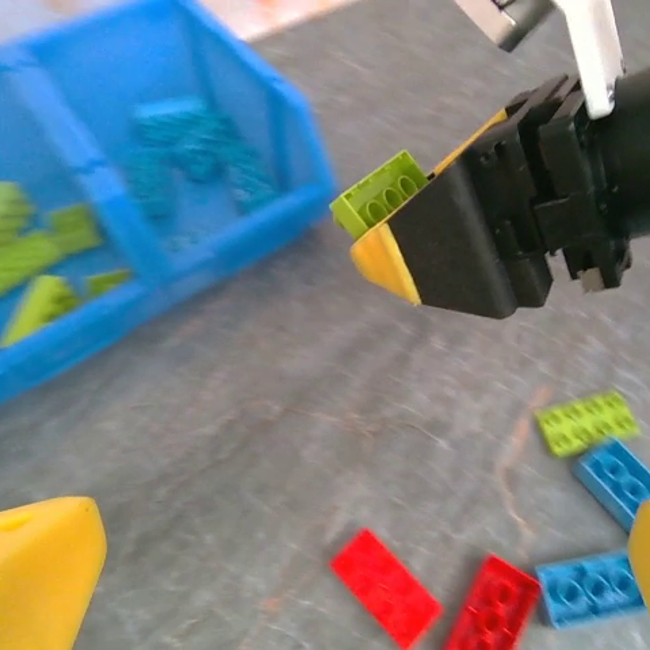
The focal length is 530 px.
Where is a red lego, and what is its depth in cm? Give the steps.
Location: (367, 568)
Endpoints: (365, 607), (407, 569)
Apparent size = sqrt((407 - 365)**2 + (607 - 569)**2) = 57 px
Real size ~ 3.2 cm
Distance = focal length * real size / apparent size = 530 * 3.2 / 57 = 29.8 cm
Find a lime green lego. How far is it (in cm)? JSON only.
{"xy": [379, 195], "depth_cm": 24.2}
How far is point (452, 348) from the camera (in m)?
0.407
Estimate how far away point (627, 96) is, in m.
0.170
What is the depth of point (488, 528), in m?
0.341
